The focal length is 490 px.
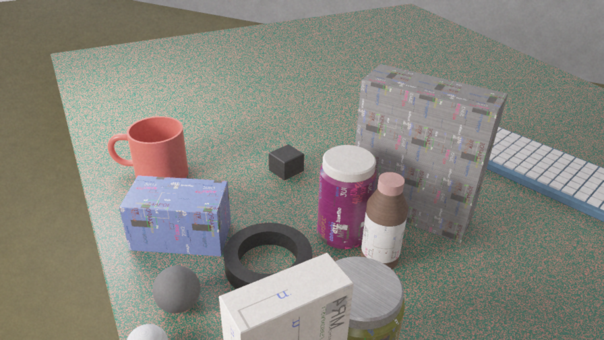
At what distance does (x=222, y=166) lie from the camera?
0.820 meters

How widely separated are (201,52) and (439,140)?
78.5 centimetres

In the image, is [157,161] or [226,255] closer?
[226,255]

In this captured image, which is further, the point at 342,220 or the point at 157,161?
the point at 157,161

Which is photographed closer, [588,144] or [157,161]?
[157,161]

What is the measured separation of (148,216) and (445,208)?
38.8 centimetres

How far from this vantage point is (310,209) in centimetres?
73.2

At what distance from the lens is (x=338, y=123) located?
94.7cm

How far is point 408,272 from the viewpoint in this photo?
0.633 meters

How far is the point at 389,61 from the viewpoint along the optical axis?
1.206 metres

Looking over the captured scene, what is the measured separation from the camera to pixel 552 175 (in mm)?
789

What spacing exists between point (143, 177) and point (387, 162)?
33.1cm

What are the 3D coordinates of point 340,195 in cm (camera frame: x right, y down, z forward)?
(4.7, 3.2, 60.8)

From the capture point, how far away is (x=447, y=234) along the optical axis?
2.238 feet

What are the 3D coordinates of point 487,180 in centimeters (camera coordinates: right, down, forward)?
(30.1, 1.7, 80.4)

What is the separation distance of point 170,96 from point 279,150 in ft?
1.146

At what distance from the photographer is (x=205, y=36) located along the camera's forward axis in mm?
1319

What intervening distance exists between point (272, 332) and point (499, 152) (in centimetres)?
62.8

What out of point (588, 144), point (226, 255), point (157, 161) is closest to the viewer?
point (226, 255)

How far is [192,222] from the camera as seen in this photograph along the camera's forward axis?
618mm

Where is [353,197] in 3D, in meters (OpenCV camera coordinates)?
(0.064, 0.034, 0.608)

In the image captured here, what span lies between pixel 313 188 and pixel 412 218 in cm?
16.3

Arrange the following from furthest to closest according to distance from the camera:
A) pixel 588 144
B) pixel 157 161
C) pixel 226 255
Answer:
1. pixel 588 144
2. pixel 157 161
3. pixel 226 255
